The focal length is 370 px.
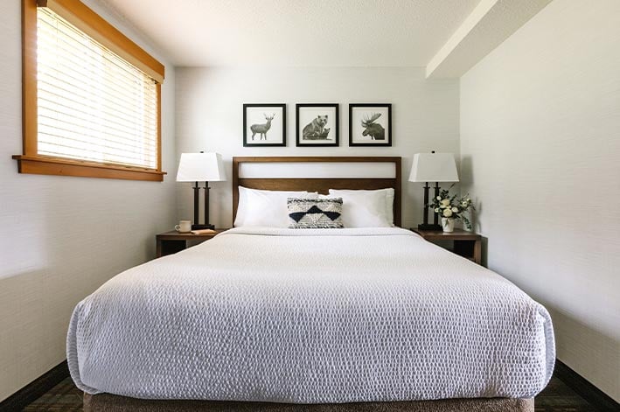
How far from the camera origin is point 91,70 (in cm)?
253

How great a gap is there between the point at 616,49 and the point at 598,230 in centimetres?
89

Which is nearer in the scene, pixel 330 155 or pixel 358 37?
pixel 358 37

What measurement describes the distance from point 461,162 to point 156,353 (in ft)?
11.4

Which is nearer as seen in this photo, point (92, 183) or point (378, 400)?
point (378, 400)

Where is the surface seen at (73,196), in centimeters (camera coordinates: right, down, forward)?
(-147, -6, 229)

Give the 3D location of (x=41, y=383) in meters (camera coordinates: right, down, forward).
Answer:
(-1.45, 0.96, 1.99)

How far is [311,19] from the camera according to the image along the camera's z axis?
2.77m

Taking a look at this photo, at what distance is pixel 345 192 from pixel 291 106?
1.10 meters

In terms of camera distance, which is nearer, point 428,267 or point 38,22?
point 428,267

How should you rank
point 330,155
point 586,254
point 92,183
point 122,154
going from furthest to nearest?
point 330,155, point 122,154, point 92,183, point 586,254

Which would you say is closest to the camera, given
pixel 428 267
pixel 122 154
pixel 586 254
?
pixel 428 267

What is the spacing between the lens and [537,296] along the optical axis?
97.6 inches

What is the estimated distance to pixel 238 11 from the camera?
2641mm

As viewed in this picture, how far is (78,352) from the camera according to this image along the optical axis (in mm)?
1352

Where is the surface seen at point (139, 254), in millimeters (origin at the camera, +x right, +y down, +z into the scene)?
(-1453, 417, 3133)

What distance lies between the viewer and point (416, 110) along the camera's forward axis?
12.6 ft

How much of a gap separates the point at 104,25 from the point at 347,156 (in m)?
2.36

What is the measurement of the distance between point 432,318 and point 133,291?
1.11m

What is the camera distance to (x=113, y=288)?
4.59 feet

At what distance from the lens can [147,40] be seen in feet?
10.5

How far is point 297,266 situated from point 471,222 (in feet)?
8.43

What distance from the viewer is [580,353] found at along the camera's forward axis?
2.08m
